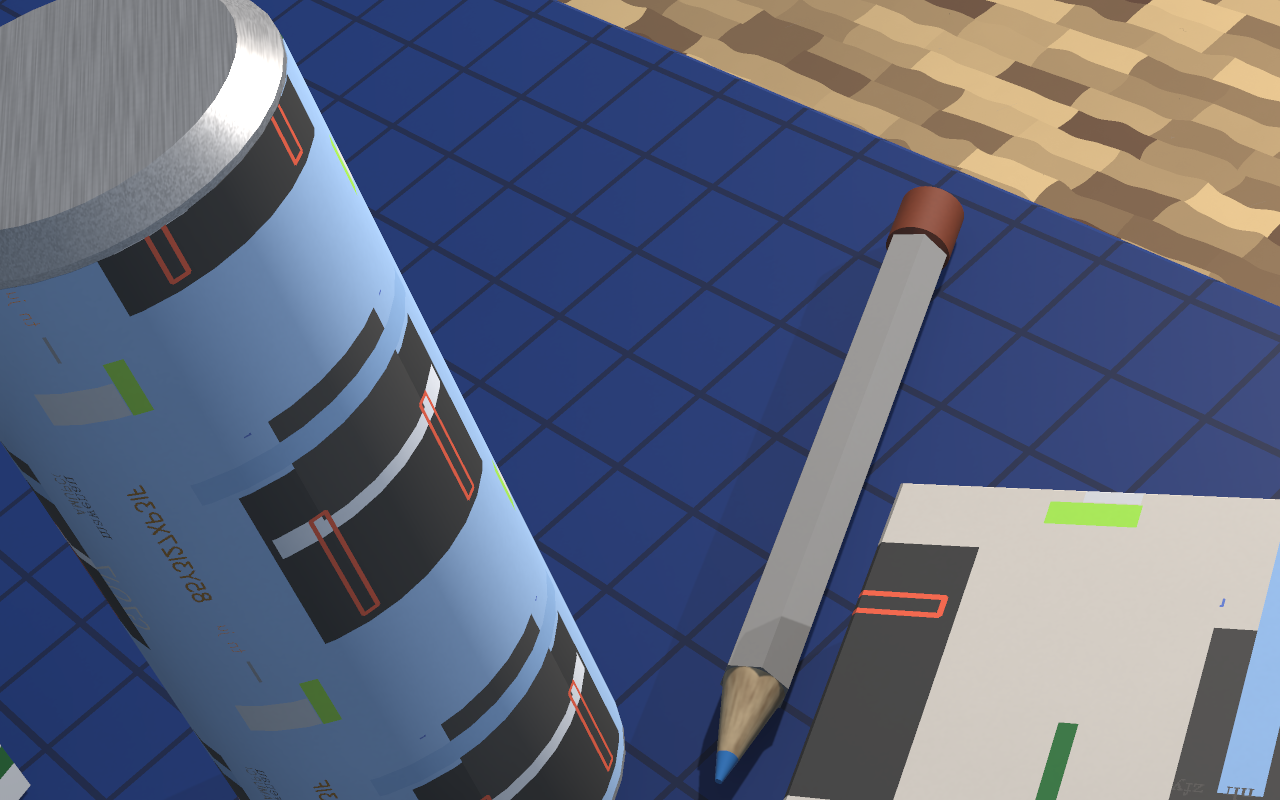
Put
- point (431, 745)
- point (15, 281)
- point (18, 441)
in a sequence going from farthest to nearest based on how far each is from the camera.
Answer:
point (431, 745) > point (18, 441) > point (15, 281)

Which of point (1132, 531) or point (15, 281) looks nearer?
point (15, 281)

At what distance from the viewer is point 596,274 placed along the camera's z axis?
0.479m

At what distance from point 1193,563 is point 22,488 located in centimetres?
22.5

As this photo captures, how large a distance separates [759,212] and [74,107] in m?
0.187

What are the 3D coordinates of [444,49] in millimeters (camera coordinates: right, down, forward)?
(-39, -70, 546)

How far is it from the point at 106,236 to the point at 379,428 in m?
0.047

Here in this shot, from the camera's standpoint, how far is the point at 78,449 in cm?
31.6

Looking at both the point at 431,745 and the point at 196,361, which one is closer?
the point at 196,361

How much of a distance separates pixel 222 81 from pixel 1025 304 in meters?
0.174

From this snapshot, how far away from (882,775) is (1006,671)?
22 millimetres

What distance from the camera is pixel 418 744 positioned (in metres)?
0.353

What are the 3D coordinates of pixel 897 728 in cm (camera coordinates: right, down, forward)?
(3.3, 4.2, 35.1)

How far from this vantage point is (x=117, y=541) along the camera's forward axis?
32.7cm

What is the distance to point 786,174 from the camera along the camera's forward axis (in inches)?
18.98

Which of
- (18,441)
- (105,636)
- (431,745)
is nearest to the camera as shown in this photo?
(18,441)

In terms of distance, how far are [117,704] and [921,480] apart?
13.4 cm

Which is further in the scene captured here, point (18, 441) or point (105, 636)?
point (105, 636)

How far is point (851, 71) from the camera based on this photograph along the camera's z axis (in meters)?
1.631

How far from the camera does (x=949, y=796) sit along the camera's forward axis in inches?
13.41

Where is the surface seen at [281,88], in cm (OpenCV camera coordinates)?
(-4.1, -3.5, 30.9)

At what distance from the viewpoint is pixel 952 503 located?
376mm

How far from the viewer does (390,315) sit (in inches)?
12.98
